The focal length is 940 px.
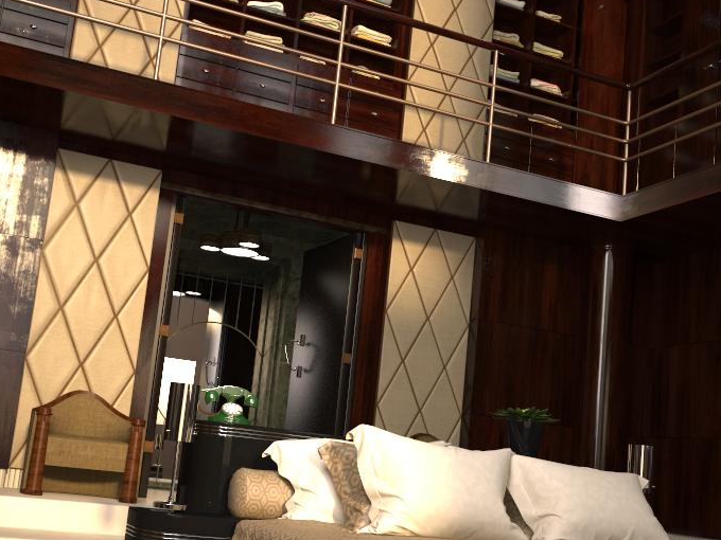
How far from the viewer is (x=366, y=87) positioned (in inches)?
241

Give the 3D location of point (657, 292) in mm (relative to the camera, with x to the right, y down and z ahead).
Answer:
(2036, 161, 6556)

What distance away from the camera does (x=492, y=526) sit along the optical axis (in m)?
2.57

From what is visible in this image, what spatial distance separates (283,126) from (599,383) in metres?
2.58

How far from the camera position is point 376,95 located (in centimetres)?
526

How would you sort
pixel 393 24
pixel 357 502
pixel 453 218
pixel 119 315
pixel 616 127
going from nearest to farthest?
pixel 357 502 < pixel 119 315 < pixel 453 218 < pixel 393 24 < pixel 616 127

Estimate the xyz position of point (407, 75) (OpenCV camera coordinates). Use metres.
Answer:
(0.30, -1.26, 6.21)

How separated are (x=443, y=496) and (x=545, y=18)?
16.8 ft

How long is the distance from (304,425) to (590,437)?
5.97ft

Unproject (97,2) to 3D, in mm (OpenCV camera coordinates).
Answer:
(-1508, -1528, 5405)

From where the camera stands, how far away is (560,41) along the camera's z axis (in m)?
7.12

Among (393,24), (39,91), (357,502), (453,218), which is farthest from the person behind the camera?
(393,24)

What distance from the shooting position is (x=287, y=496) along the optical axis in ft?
9.48

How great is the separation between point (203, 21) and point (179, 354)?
255 cm

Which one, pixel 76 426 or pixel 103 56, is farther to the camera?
pixel 103 56

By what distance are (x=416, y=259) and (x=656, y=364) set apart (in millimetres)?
1836

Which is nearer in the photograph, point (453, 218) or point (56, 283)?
point (56, 283)

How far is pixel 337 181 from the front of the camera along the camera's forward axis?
5518mm

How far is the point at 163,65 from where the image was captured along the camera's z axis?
552cm

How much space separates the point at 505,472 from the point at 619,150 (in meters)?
4.68

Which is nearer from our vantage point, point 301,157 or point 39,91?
point 39,91

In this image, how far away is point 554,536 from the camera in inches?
103

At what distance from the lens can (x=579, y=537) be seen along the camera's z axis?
2.66 meters
